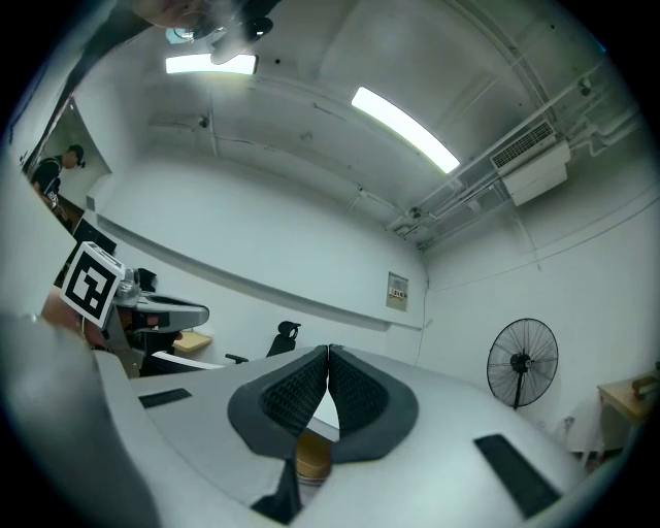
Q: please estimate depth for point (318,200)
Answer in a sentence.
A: Point (318,200) appears at a camera distance of 2.23 metres.
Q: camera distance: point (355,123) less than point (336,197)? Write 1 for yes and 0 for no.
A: 1
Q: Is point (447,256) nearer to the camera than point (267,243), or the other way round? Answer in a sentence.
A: Checking point (267,243) against point (447,256), the one with less depth is point (267,243).
